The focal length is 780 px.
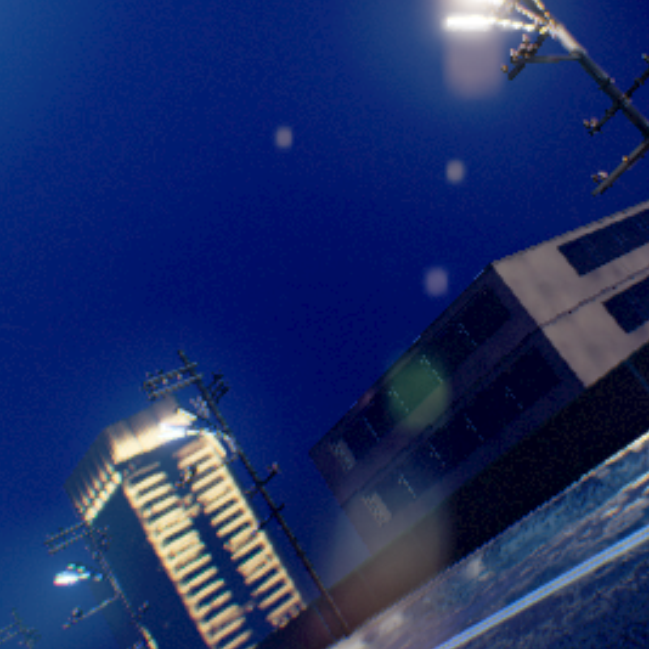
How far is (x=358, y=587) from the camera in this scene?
75.6 feet

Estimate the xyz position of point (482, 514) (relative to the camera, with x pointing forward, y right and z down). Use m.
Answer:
(18.68, 3.89, 4.34)

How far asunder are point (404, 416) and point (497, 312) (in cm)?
727

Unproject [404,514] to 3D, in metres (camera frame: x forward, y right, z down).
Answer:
(36.67, 4.03, 8.34)

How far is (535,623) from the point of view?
6.60m

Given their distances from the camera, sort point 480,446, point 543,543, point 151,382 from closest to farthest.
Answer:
point 543,543, point 151,382, point 480,446

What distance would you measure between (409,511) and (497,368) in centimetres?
946

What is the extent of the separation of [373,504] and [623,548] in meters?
32.5

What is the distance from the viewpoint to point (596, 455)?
51.8ft

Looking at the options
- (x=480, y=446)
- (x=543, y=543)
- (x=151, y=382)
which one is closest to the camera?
(x=543, y=543)

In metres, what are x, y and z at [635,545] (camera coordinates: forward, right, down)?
(6.43, 2.63, 1.81)

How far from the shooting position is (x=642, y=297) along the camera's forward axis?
3445 cm

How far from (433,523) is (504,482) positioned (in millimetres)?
2842

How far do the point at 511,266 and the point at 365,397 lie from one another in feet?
33.7

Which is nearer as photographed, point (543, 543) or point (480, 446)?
point (543, 543)

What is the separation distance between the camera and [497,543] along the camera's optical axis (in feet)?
53.2

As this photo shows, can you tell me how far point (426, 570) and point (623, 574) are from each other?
1549 centimetres

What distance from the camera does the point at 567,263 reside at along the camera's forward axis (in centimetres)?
3124

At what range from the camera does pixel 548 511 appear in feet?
47.7

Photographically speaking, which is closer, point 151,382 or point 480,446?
point 151,382

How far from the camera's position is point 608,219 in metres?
34.9

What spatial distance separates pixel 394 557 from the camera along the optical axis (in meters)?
21.5
